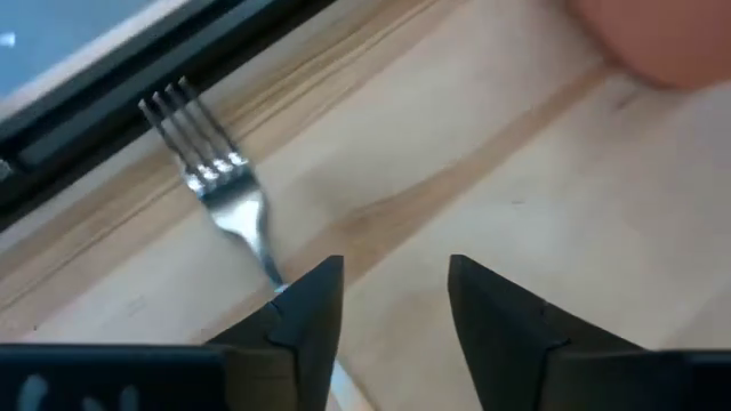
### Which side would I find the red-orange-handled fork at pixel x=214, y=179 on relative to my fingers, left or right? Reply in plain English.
With the gripper as reference, the red-orange-handled fork at pixel x=214, y=179 sits to the left.

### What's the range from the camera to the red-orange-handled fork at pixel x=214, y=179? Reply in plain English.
As far as I can tell, the red-orange-handled fork at pixel x=214, y=179 is 13.4 centimeters from the camera.

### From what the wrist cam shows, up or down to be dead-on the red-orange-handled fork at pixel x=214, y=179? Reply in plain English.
In the camera picture, the jaws need to travel toward the red-orange-handled fork at pixel x=214, y=179 by going up.

